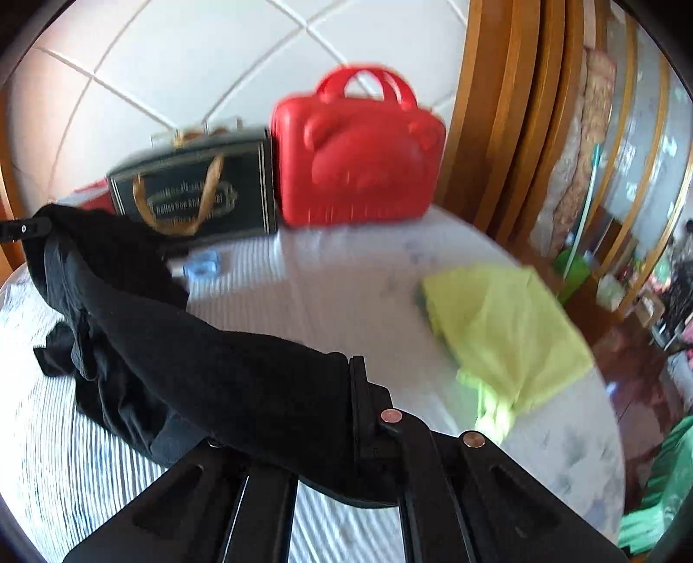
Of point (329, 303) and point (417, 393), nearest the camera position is point (417, 393).
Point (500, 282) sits 35cm from the camera.
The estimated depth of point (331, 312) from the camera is 35cm.
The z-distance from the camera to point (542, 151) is 66cm.
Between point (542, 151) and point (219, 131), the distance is 100cm.
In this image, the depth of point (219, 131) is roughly 36cm.
